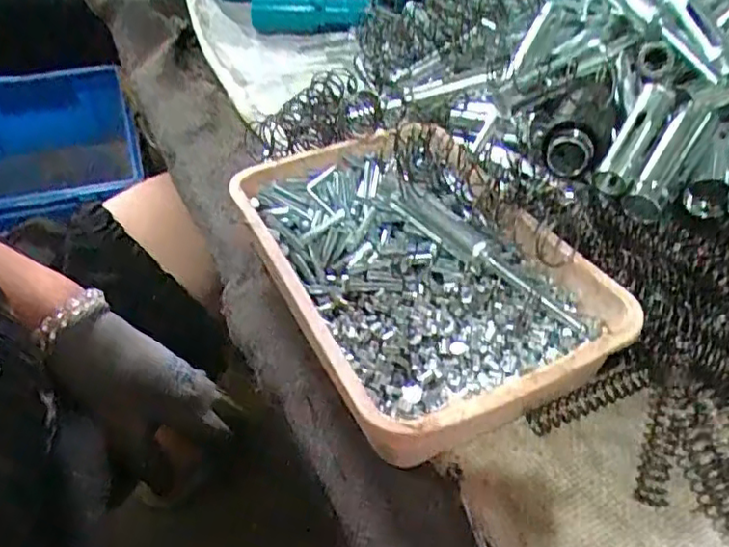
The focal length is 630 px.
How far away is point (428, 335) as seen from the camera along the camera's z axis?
309 mm

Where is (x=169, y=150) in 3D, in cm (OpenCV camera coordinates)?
(-14.9, -9.3, 48.5)

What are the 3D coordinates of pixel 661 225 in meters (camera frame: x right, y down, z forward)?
(0.154, -0.025, 0.328)

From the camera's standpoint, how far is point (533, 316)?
0.31 m

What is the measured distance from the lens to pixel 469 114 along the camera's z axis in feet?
1.39

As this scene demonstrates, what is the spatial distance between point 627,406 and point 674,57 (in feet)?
0.63

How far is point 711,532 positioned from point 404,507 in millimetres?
125

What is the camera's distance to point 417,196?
35.4cm

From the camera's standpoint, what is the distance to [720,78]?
33.8 cm

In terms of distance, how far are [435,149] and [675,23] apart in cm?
15.7

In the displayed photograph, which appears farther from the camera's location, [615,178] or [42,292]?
[42,292]

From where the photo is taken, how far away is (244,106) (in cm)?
50.9

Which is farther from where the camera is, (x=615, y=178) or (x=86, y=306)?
(x=86, y=306)

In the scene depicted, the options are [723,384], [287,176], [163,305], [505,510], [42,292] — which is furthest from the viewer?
[163,305]

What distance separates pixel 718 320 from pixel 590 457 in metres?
0.10

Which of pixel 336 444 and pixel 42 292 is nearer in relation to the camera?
pixel 336 444

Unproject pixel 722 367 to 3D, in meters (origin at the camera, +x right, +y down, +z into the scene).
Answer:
(0.168, 0.044, 0.295)

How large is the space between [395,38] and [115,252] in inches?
11.82

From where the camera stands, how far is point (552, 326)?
30.9cm

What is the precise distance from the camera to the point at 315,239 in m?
0.35

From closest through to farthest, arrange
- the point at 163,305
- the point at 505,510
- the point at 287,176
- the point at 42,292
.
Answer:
the point at 505,510
the point at 287,176
the point at 42,292
the point at 163,305

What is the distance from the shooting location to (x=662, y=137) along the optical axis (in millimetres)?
332

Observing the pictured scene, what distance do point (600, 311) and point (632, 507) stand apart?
0.09 meters
